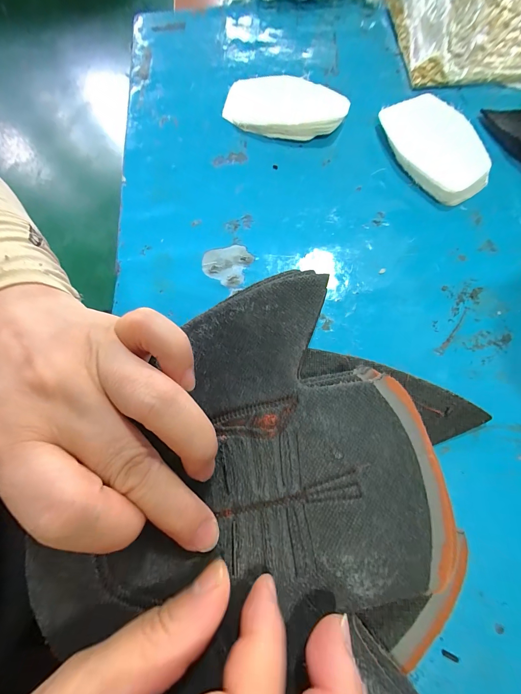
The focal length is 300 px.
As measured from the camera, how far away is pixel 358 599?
0.117m

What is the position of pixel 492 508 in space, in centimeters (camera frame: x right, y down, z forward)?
(12.6, 8.7, 15.9)

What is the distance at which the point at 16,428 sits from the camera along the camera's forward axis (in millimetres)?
100

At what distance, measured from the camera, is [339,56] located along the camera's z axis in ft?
0.956

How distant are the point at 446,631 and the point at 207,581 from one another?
128 mm

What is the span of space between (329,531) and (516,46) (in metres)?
0.438

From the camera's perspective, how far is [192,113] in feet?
0.893

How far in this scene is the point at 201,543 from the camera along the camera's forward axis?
120 mm

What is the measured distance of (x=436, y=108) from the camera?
0.240m

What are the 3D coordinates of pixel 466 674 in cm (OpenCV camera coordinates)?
(9.8, 15.6, 13.9)

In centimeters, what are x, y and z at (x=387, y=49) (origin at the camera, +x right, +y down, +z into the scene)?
(12.3, -28.7, 29.3)

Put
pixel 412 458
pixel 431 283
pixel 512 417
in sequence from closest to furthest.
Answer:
1. pixel 412 458
2. pixel 512 417
3. pixel 431 283

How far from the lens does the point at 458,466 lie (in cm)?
16.8

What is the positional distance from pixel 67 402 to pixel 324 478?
10.7cm

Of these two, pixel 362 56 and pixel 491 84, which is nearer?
pixel 491 84

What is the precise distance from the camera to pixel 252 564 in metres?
0.124

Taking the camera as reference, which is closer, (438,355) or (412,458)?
(412,458)

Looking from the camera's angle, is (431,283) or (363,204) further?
(363,204)

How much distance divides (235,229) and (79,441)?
17.8 centimetres

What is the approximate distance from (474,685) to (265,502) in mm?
134

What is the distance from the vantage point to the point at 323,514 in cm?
12.7

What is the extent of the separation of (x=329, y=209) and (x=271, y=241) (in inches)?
2.03

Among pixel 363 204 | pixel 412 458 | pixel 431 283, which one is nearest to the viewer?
pixel 412 458
